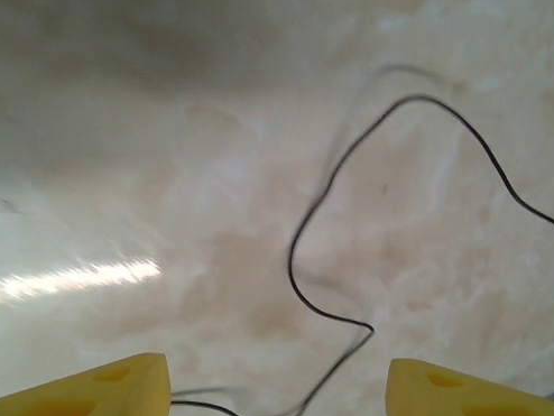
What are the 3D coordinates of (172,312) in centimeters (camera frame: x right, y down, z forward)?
(-4.0, 3.9, 16.6)

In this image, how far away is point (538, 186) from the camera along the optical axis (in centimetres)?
26.4

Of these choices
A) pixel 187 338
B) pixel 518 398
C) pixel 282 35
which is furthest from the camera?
pixel 187 338

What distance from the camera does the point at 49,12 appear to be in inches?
4.58

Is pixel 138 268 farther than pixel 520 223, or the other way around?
pixel 520 223

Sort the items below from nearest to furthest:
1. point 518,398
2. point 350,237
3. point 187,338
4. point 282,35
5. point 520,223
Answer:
point 518,398, point 282,35, point 187,338, point 350,237, point 520,223

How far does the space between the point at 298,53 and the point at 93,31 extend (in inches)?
2.67

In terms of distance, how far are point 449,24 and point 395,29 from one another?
3.0cm

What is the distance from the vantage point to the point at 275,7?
14.6 centimetres

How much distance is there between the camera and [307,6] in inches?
5.97

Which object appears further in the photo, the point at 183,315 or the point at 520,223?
the point at 520,223

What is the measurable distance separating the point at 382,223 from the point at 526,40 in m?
0.114

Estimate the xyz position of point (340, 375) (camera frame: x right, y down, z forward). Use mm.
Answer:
(33, 88, 230)

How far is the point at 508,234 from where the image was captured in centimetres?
26.5

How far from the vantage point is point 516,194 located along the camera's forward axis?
9.97 inches

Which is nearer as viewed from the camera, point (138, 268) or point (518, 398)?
point (518, 398)

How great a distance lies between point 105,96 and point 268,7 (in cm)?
6.0

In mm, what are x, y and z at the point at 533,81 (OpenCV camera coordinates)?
(132, -65, 227)

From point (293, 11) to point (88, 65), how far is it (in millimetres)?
69

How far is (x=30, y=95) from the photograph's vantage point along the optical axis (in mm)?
120

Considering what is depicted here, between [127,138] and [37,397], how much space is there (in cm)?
8.4

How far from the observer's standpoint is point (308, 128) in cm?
16.9

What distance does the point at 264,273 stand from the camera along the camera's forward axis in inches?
7.14
